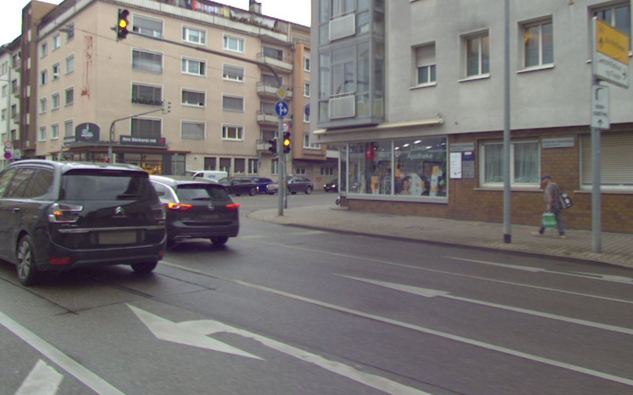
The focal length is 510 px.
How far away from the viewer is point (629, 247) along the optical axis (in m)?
11.2

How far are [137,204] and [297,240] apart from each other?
6113 millimetres

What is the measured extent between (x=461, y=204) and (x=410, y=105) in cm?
374

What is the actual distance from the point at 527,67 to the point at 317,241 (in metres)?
8.18

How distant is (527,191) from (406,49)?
245 inches

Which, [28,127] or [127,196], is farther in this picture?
[28,127]

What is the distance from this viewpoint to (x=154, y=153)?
43.2 metres

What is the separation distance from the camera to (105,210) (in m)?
6.50

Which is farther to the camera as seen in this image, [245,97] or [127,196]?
[245,97]

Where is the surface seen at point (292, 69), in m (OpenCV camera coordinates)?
(-2.56, -13.15, 53.24)

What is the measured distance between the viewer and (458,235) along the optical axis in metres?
13.4

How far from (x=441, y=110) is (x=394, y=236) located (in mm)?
5315

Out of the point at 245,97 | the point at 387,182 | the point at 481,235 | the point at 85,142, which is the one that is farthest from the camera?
the point at 245,97

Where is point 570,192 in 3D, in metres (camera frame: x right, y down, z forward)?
(6.12, -0.13, 12.69)

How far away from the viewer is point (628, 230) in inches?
521

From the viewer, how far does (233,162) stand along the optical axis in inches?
1920

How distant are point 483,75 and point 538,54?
160cm

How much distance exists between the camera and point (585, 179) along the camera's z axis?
14.1 metres

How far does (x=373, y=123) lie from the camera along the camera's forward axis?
60.8 feet

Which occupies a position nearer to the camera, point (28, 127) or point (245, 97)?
point (245, 97)

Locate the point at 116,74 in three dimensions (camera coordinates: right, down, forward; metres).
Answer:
(-16.27, -9.68, 40.61)

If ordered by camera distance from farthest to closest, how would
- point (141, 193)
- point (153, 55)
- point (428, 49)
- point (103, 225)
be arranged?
point (153, 55)
point (428, 49)
point (141, 193)
point (103, 225)

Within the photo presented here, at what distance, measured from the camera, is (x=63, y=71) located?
149 feet
